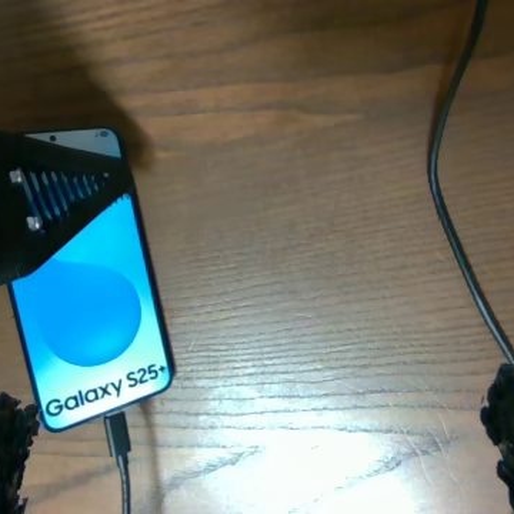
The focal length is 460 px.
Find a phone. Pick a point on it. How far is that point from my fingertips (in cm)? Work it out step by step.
Where the fingertips would meet: at (237, 424), depth ≈ 9.5 cm
Phone: at (120, 376), depth ≈ 27.3 cm
Forward = object depth - fingertip depth = 27.3 - 9.5 = 17.8 cm
Right of the fingertips ≈ -6.9 cm
Down from the fingertips ≈ 3.7 cm
Total distance = √(forward² + right² + down²) = √(17.8² + (-6.9)² + 3.7²) = 19.4 cm
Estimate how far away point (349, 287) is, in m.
0.26
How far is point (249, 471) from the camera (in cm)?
27.9
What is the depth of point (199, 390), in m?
0.28
